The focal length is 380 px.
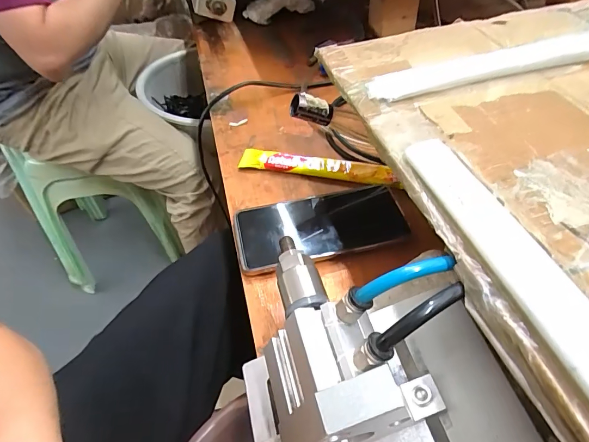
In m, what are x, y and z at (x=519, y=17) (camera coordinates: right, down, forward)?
(0.224, -0.203, 0.370)

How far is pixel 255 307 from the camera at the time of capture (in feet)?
1.062

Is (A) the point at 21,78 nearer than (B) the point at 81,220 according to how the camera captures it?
Yes

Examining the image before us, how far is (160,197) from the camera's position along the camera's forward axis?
1.080 meters

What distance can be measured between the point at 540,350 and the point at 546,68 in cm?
24.7

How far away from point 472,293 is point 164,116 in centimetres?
80.6

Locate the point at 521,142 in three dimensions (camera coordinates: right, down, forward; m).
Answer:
(0.149, -0.052, 0.242)

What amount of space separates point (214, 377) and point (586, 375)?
38.4cm

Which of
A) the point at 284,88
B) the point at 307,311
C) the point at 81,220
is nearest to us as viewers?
the point at 307,311

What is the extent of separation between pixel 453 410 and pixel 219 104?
45.4cm

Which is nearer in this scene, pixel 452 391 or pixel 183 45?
pixel 452 391

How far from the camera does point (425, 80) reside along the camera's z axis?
0.954 ft

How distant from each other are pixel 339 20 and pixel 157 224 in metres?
0.689

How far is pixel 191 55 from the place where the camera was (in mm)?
1032

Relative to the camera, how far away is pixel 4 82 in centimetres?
73.0

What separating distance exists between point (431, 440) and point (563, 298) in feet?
0.368

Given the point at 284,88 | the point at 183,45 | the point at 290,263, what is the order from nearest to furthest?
the point at 290,263
the point at 284,88
the point at 183,45

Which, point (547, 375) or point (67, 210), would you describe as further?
point (67, 210)

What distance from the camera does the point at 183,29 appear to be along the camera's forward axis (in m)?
1.390

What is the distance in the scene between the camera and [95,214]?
56.02 inches

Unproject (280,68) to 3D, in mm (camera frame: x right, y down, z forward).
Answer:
(-21, -242, 605)

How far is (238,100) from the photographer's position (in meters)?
0.529

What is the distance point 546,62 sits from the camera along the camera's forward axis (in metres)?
0.293
